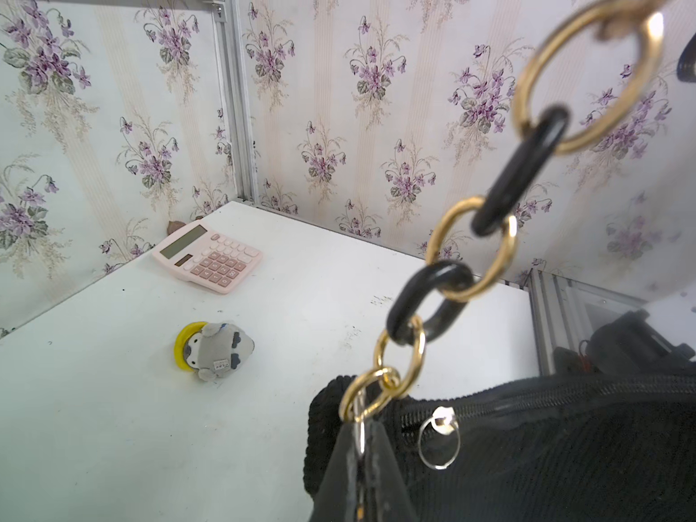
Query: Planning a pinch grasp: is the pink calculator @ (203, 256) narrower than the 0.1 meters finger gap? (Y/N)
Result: N.
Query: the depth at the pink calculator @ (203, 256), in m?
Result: 0.535 meters.
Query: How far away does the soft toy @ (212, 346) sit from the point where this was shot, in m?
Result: 0.358 meters.
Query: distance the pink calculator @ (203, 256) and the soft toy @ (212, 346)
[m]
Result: 0.231 meters.
